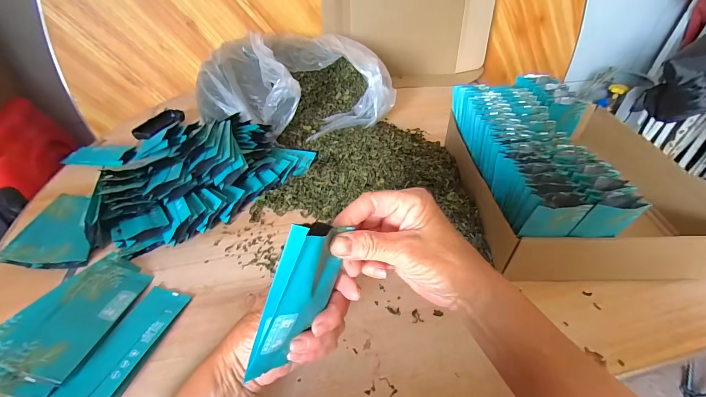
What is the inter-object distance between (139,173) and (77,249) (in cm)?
12.7

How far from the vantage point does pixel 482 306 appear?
22.4 centimetres

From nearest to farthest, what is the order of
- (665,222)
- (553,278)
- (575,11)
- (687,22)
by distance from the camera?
(553,278) < (665,222) < (575,11) < (687,22)

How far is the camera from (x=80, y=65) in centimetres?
78.8

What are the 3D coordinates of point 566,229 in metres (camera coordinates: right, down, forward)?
(0.230, 0.033, 0.338)

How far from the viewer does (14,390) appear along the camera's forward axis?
294mm

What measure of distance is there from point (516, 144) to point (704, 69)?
0.656 meters

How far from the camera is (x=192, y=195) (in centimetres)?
46.8

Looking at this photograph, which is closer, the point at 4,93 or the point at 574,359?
the point at 574,359

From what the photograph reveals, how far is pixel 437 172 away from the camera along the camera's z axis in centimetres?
46.9

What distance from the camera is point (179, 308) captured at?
0.371 m

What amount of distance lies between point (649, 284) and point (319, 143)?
526mm

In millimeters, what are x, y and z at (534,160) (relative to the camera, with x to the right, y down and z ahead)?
(212, -45, 367)

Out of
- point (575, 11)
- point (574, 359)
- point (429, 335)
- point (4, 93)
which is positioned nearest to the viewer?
point (574, 359)

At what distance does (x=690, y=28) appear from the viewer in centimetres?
107.8

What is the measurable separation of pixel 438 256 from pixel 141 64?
0.922 meters

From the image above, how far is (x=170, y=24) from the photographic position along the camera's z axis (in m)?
0.766

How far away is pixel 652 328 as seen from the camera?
36.0cm

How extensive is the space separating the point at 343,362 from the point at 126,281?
0.281 meters

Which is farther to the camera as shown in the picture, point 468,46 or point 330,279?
point 468,46

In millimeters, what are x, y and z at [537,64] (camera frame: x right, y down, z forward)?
(589, -427, 1006)

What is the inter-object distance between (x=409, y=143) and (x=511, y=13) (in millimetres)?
681

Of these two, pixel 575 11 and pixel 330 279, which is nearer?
pixel 330 279
